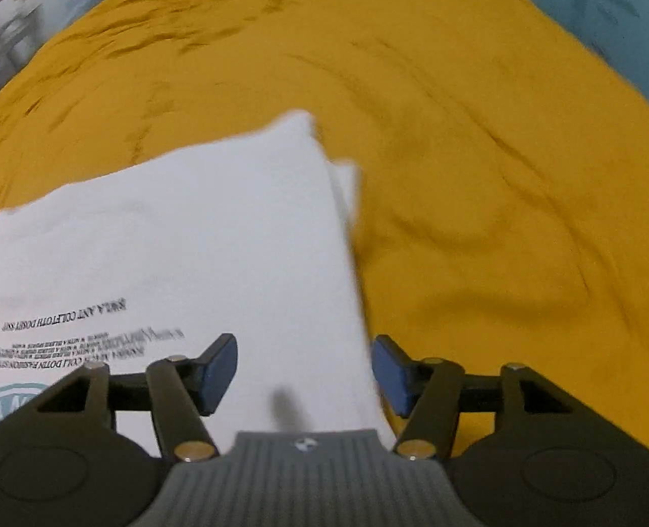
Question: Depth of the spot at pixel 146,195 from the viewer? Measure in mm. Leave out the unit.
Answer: 359

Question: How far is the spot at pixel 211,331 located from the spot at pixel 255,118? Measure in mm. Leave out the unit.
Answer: 271

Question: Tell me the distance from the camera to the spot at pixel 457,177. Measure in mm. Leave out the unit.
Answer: 303

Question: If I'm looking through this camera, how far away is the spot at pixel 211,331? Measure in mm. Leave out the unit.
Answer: 243

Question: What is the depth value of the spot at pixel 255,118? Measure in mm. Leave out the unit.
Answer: 409

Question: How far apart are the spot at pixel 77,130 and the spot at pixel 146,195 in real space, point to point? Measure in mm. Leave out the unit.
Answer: 337

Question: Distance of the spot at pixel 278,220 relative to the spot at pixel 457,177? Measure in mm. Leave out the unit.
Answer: 156

